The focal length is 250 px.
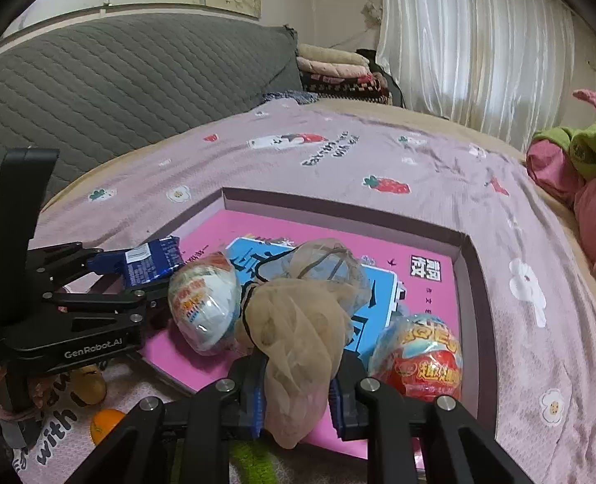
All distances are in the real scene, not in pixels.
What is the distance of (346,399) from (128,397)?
0.155 meters

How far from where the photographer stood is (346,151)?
0.499m

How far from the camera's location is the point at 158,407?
0.057m

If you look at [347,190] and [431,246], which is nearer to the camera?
[431,246]

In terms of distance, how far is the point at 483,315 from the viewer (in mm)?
146

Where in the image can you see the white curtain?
(477, 53)

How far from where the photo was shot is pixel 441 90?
188.6 centimetres

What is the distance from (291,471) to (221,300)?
0.105m

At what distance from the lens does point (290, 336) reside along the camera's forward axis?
8.7 cm

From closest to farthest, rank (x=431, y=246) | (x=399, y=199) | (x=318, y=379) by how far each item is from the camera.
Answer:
(x=318, y=379) → (x=431, y=246) → (x=399, y=199)

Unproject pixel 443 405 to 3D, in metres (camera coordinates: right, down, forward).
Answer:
(0.046, 0.049, 0.056)

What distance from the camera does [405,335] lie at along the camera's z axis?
11.2 cm

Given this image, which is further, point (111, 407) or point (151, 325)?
point (151, 325)

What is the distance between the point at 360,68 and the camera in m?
1.465

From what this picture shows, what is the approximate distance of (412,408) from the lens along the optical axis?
0.062 meters

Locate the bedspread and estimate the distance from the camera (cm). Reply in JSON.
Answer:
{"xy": [424, 156], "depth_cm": 50.6}

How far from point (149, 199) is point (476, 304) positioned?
1.425 ft

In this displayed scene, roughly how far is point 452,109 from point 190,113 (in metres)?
2.397

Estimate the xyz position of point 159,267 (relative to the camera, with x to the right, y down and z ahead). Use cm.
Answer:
(-10.4, 1.7, 16.9)
